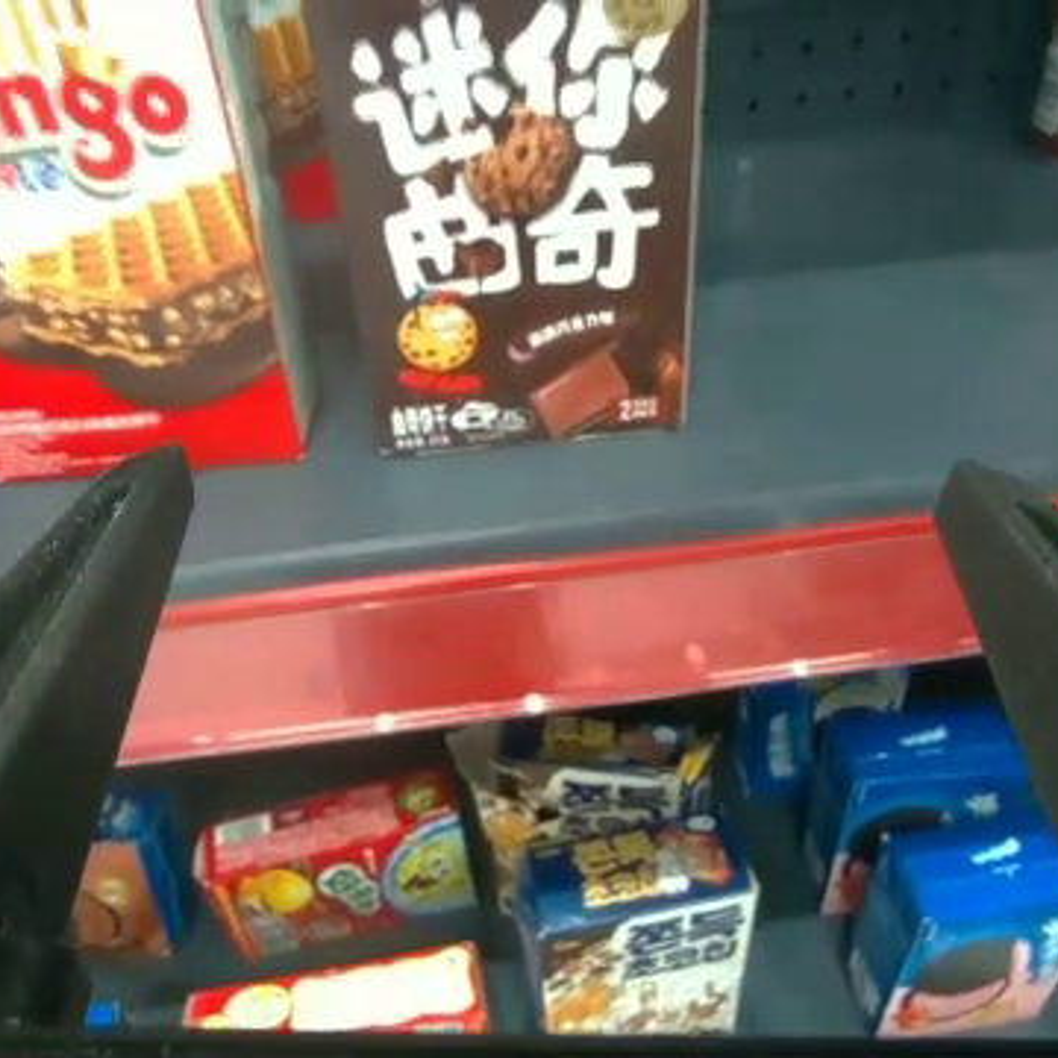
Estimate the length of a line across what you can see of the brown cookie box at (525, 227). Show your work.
True size ≈ 9.2 cm
Endpoints: (339, 227), (695, 227)
Size in pixels = 695 - 339 = 356 px
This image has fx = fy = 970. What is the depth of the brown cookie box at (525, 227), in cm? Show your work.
Distance = focal length × true size / size in pixels = 970 × 9.2 / 356 = 25.1 cm
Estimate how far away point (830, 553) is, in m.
0.258
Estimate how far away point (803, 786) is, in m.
0.593
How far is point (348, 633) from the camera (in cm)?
24.9
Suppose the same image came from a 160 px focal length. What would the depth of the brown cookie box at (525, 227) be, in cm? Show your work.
Distance = focal length × true size / size in pixels = 160 × 9.2 / 356 = 4.1 cm
